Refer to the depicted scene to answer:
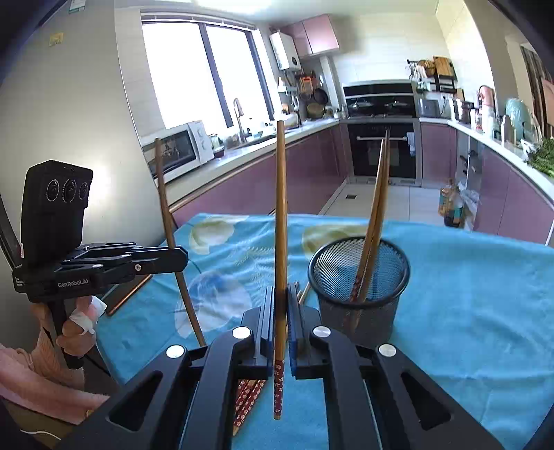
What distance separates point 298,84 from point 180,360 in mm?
2952

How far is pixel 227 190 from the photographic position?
91.6 centimetres

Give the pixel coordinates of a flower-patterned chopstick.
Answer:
(281,222)

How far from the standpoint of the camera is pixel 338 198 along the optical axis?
215.2 centimetres

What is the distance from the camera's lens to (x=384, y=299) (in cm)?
13.4

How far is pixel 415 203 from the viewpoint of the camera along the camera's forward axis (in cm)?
173.0

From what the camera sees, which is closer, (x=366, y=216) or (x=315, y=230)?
(x=315, y=230)

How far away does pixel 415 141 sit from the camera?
1.71 m

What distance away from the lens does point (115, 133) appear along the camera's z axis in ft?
1.31

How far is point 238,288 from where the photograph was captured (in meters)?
0.32

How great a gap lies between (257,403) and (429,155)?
2.46 meters

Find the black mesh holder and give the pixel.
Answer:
(369, 323)

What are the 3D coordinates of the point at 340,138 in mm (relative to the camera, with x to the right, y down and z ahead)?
(709, -1148, 2149)

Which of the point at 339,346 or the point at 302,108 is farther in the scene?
the point at 302,108

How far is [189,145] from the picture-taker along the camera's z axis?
0.91 metres

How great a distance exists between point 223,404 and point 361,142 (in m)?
2.50

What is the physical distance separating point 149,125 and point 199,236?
3.384 ft

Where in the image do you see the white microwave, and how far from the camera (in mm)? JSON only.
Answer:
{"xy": [180, 149], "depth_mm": 881}

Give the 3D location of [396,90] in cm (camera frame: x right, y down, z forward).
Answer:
(138.8, -175.3, 174.6)

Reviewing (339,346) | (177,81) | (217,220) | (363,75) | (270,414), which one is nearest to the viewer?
(339,346)
